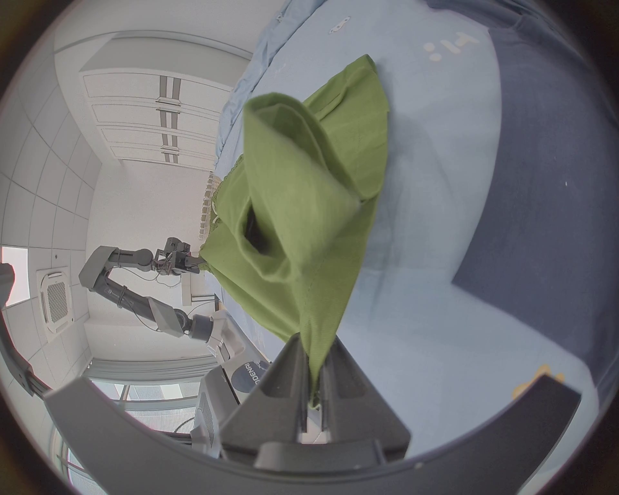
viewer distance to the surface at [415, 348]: 8.5 cm
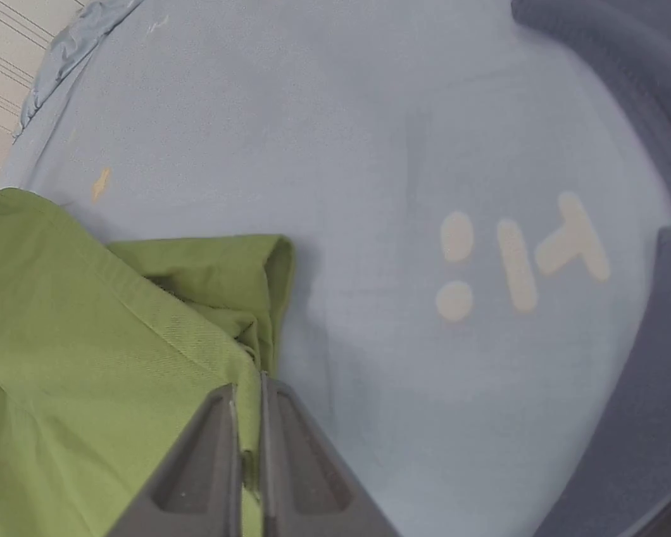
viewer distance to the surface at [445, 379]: 9.5 cm
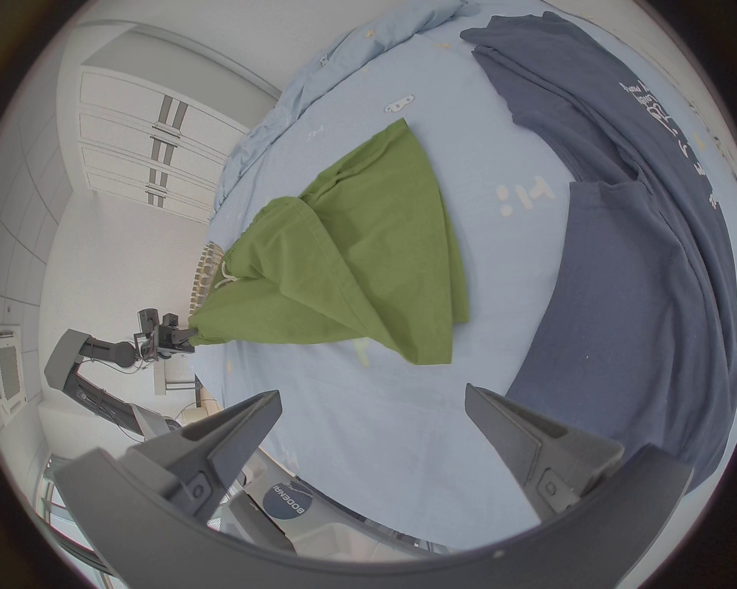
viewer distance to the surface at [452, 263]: 14.8 cm
